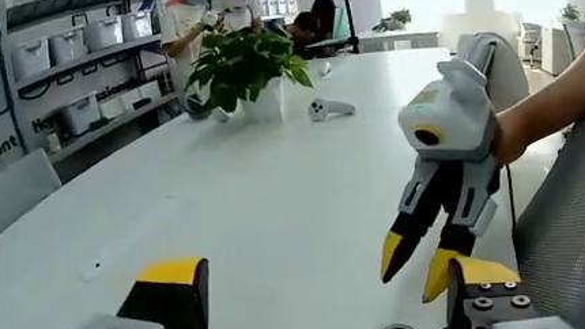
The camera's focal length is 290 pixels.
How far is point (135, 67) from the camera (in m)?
2.31
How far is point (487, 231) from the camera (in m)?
0.31
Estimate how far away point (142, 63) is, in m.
2.33
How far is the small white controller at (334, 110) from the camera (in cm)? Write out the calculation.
Actual size: about 12.8 cm
Opposite edges: (308, 110), (354, 110)
Size in pixels = 354 - 308 = 46 px
Depth = focal length * actual size / size in pixels = 290 * 12.8 / 46 = 80.7 cm
